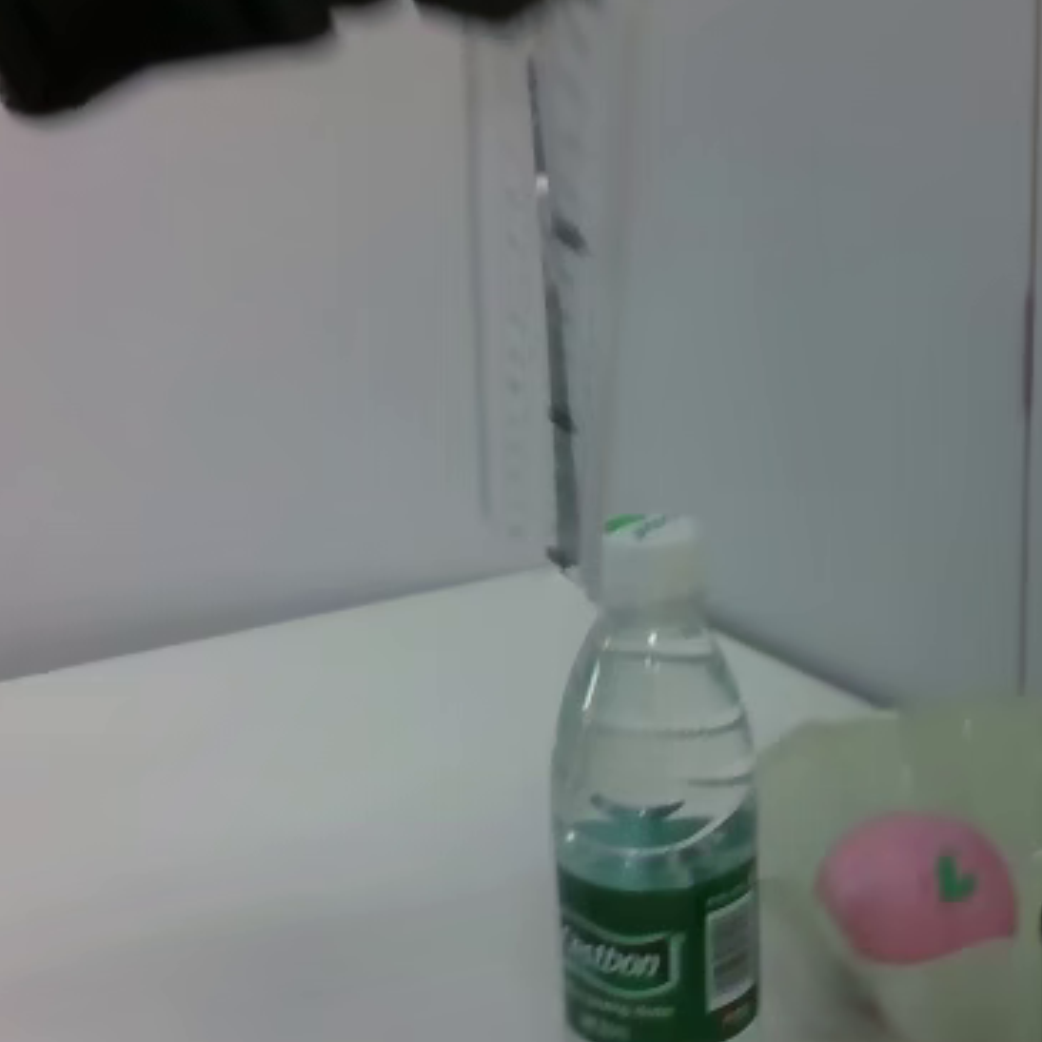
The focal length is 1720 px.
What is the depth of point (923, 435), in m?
0.77
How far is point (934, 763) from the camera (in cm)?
67.3
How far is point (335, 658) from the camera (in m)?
0.92
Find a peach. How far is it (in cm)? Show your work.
Location: (917, 889)
Opposite edges: (828, 913), (1005, 859)
Size in the image = √((1005 - 828)² + (913 - 859)²) = 185 px
Actual size ≈ 6.2 cm
Distance = focal length × actual size / size in the image = 1720 × 6.2 / 185 = 57.6 cm
